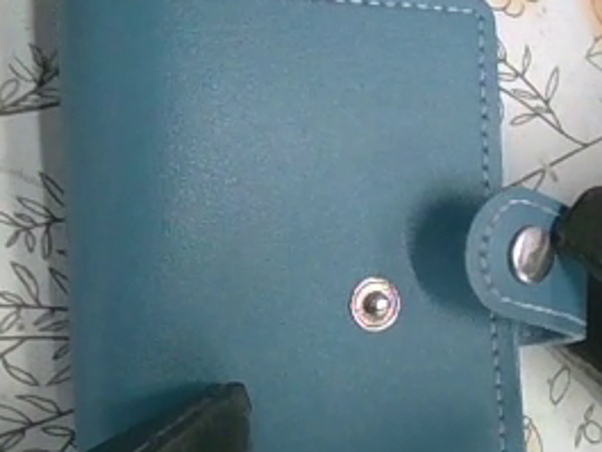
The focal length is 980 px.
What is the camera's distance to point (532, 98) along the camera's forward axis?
205mm

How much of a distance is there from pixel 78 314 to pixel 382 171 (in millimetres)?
51

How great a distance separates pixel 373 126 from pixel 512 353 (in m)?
0.046

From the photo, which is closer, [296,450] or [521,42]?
[296,450]

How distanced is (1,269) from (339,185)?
0.168 feet

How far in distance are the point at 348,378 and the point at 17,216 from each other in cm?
5.5

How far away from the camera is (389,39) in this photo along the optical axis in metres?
0.162

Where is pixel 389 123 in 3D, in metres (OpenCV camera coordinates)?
(0.015, -0.017, 0.161)

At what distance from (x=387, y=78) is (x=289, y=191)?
2.5 cm

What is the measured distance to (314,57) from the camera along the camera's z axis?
15.6cm

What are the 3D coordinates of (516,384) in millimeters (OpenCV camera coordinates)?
(38, 28, 168)

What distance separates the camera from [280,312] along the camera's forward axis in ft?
0.504

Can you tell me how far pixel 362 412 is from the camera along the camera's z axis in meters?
0.158

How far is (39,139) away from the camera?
16.1cm

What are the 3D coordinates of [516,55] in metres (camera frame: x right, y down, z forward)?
(0.046, -0.036, 0.204)

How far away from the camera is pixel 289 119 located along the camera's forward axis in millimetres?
155

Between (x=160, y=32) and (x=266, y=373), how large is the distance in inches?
2.06

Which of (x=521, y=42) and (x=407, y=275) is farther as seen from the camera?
(x=521, y=42)

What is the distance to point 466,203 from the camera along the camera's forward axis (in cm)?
16.6

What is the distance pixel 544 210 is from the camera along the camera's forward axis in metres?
0.163

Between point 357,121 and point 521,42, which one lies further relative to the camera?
point 521,42
